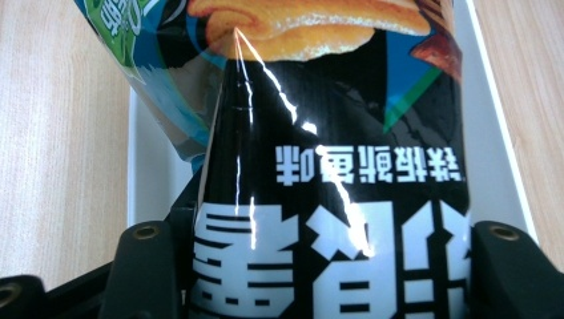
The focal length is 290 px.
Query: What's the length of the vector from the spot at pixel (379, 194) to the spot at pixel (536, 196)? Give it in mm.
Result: Just about 293 millimetres.
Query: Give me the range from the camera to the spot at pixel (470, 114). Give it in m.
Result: It's about 0.178 metres away.
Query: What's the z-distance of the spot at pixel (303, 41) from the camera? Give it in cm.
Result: 6.1 centimetres from the camera.
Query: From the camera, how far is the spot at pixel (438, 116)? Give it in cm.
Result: The camera is 6.4 centimetres from the spot at pixel (438, 116).
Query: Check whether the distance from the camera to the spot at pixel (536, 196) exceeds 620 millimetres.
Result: Nope.
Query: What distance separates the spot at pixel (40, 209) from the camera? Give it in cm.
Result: Around 16.7 centimetres.
